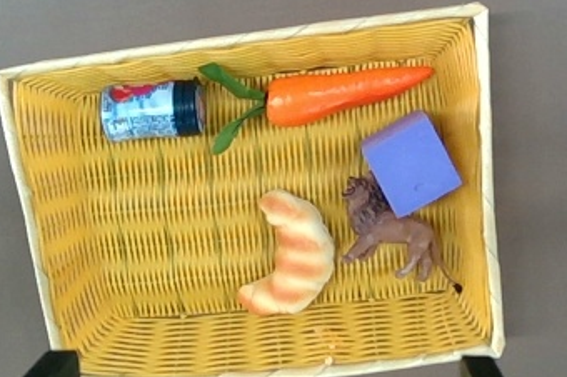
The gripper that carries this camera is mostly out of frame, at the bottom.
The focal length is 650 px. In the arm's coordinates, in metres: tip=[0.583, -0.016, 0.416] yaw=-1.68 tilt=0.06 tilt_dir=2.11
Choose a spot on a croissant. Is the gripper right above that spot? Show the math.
Croissant: at (302, 272)
Where the gripper would land: (324, 130)
Offset right in the image ≈ -0.019 m
Offset up in the image ≈ -0.118 m
Image right, in the arm's axes = (cos(yaw), sin(yaw)) = (cos(-1.68), sin(-1.68)) = (-0.109, -0.994)
Image up, in the arm's axes = (-sin(yaw), cos(yaw)) = (0.994, -0.109)
Move = offset right × image right + offset up × image up = -0.019 × (-0.109, -0.994) + (-0.118) × (0.994, -0.109) = (-0.115, 0.032) m
New position = tip + move = (0.583, -0.016) + (-0.115, 0.032) = (0.468, 0.016) m
Distance to move = √((-0.115)² + 0.032²) = 0.119 m
Lined up (within 0.02 m)? 0.119 ≥ 0.02, so no
